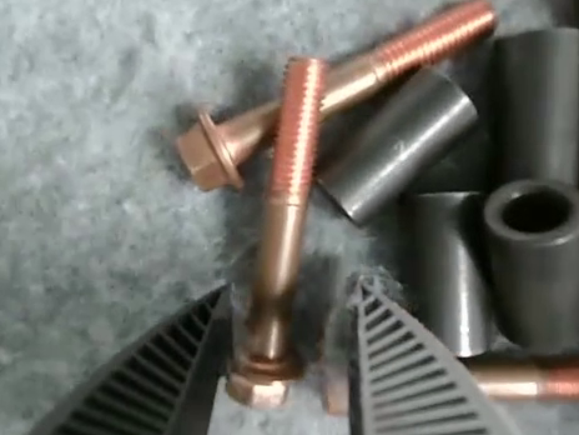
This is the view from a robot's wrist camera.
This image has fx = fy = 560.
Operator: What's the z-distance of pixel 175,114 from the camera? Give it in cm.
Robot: Approx. 13.2 cm.
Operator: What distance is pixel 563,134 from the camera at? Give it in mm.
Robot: Approx. 116 mm.
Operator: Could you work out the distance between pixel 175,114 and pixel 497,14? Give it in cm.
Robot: Approx. 7.6 cm.
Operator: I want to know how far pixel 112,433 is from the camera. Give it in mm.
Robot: Approx. 88 mm.
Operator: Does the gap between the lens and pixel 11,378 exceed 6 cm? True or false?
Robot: True.
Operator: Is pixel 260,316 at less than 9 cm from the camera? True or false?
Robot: False.
